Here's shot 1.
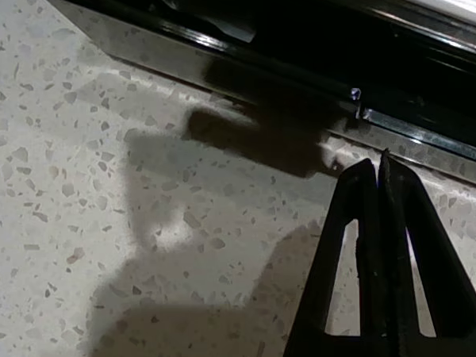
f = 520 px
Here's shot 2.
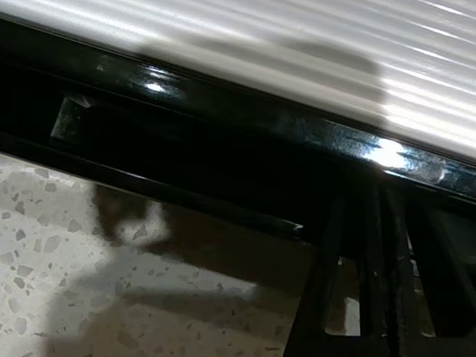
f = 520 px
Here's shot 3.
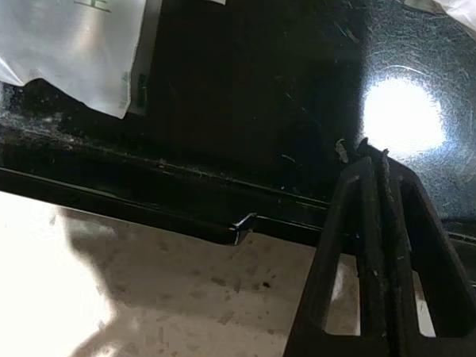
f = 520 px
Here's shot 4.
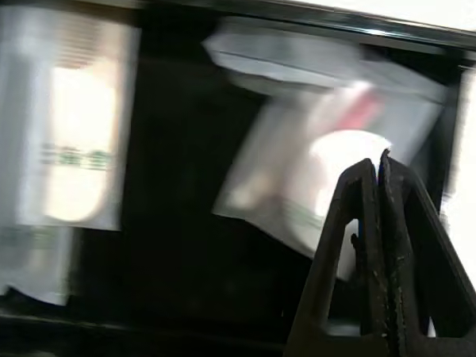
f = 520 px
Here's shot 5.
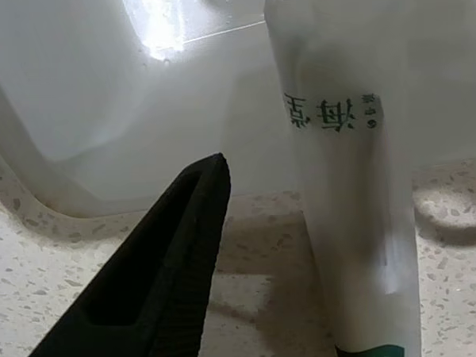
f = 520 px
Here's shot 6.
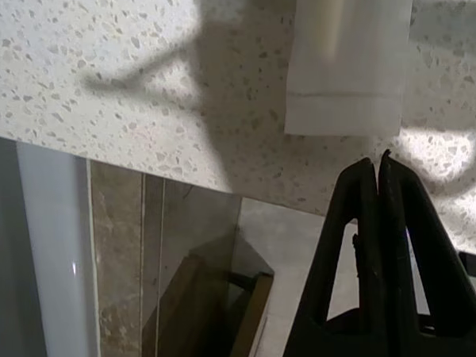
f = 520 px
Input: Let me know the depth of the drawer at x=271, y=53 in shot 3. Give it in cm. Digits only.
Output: 14.2
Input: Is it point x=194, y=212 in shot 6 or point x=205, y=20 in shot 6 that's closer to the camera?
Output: point x=205, y=20 in shot 6
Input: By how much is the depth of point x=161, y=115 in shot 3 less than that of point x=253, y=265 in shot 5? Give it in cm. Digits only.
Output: 3.1
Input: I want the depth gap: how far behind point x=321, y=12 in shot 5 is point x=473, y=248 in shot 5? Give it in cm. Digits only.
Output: 4.4
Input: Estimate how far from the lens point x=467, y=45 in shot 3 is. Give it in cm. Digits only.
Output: 13.2
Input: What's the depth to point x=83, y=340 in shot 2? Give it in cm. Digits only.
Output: 16.1
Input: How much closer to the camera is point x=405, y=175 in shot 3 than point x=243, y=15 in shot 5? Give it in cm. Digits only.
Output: 13.5
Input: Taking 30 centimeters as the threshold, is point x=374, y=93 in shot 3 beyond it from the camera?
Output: no
